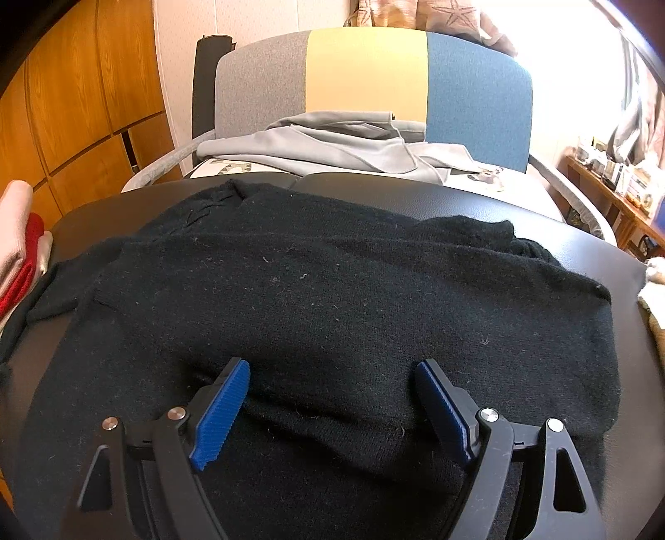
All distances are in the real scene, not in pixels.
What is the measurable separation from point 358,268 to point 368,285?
0.014 m

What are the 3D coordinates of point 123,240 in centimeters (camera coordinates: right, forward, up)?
(-20.4, 18.5, 4.9)

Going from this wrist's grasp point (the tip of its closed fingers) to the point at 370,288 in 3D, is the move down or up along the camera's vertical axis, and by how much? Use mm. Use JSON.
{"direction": "up", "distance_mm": 38}

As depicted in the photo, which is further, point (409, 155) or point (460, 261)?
point (409, 155)

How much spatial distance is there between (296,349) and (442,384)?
6.7cm

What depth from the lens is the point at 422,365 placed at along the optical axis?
4.12 inches

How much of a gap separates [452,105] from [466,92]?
0.077 m

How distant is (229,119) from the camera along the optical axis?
2.411ft

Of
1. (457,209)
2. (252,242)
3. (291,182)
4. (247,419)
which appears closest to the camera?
(247,419)

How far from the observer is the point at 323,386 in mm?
107

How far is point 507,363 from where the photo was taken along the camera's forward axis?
108mm

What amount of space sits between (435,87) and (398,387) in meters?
0.834

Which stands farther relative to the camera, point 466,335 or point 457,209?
point 457,209

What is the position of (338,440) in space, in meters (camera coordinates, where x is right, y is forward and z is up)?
(0.003, 0.095, -0.063)

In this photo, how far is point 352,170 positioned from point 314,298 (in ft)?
1.539

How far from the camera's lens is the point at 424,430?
0.307 feet

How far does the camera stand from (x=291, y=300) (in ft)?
0.443

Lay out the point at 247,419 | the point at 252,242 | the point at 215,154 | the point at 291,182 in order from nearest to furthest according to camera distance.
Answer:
the point at 247,419, the point at 252,242, the point at 291,182, the point at 215,154

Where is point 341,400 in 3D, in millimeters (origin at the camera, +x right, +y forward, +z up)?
(4, 102, -47)

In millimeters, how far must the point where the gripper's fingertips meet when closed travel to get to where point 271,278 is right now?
60

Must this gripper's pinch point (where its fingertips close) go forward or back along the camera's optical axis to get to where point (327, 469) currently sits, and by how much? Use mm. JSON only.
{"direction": "back", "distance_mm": 39}

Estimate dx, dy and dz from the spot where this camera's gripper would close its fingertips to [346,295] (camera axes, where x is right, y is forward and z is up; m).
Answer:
(0.006, 0.007, 0.034)

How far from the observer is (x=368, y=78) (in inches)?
22.42

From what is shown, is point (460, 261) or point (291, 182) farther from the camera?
point (291, 182)

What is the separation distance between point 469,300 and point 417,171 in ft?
1.473

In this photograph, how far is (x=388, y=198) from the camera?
0.854 feet

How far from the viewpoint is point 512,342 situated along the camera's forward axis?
115 mm
